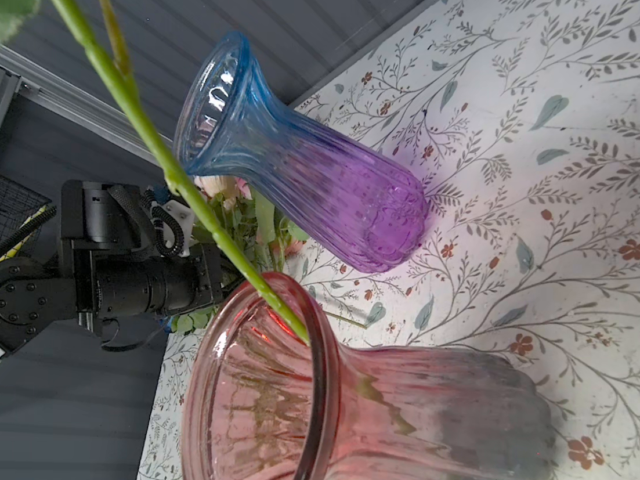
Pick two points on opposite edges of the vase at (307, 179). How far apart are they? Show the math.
Real size ≈ 22.6 cm
Endpoints: (192, 85), (404, 259)
Size in pixels = sqrt((404 - 192)^2 + (259 - 85)^2) = 274 px
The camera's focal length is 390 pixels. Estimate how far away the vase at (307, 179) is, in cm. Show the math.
Distance from the camera = focal length * real size / size in pixels = 390 * 22.6 / 274 = 32.2 cm
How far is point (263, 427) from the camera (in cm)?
19.3
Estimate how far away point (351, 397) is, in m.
0.143
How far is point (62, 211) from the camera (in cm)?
35.0
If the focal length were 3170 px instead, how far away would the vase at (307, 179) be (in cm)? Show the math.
Distance from the camera = focal length * real size / size in pixels = 3170 * 22.6 / 274 = 261.5 cm
